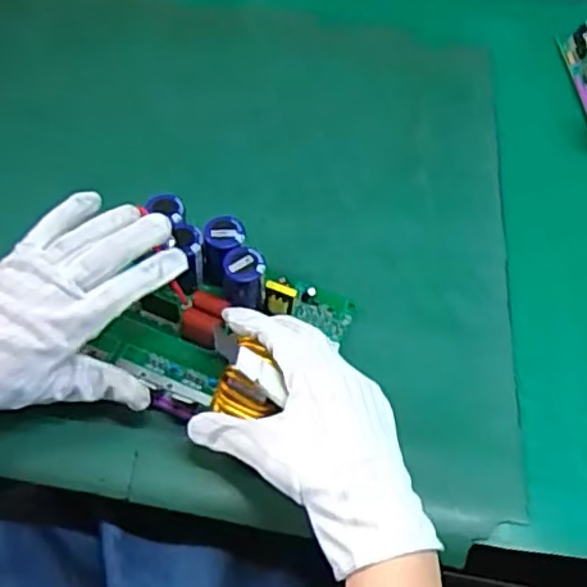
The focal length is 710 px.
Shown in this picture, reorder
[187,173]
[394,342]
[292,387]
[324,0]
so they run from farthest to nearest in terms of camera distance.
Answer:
[324,0] → [187,173] → [394,342] → [292,387]

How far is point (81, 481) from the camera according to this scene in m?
0.469

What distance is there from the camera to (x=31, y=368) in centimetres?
43.5

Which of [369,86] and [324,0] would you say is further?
[324,0]

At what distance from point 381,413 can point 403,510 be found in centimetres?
5.9

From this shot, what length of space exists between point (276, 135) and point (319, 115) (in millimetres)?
46

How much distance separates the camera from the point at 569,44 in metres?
0.724

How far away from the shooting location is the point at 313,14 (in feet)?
2.333

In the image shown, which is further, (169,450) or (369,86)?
(369,86)

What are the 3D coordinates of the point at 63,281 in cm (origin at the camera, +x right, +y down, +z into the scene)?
(-14.2, -0.8, 44.1)

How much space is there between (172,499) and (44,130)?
36.8 centimetres

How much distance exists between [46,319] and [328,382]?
0.571 ft

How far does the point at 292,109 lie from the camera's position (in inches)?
25.15

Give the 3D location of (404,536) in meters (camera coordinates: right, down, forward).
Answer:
(0.058, 0.127, 0.386)

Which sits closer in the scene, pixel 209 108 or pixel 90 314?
pixel 90 314

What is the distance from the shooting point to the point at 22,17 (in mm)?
694

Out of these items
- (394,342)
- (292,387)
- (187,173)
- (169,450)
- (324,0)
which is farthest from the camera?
(324,0)

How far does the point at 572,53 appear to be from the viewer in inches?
28.20

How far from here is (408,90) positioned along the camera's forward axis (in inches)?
25.80

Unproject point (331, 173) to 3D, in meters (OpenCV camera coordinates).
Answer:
(0.033, -0.104, 0.615)

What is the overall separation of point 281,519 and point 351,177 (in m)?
0.292

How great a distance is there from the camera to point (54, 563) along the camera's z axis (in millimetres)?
515
